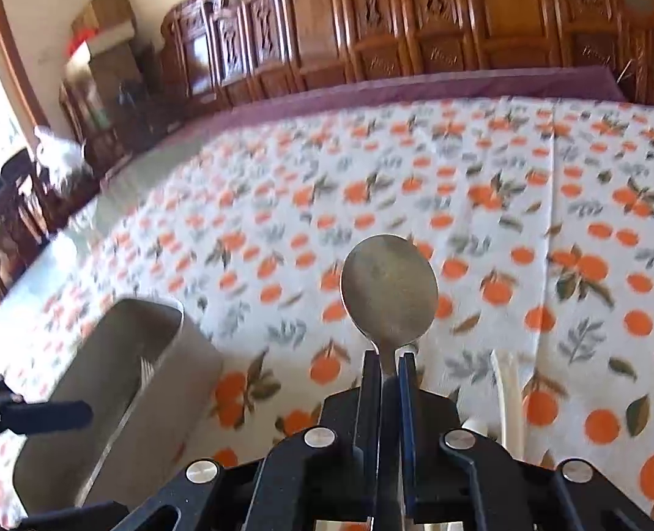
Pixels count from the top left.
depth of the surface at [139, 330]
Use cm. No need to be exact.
Estimated at 32 cm.

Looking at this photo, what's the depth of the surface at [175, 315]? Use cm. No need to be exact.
Looks like 28 cm.

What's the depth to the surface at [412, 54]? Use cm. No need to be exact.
About 108 cm.

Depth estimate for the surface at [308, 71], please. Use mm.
Around 1318 mm.

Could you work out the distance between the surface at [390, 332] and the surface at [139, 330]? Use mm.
It comes to 275 mm.

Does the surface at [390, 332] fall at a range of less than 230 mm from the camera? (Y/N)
Y.

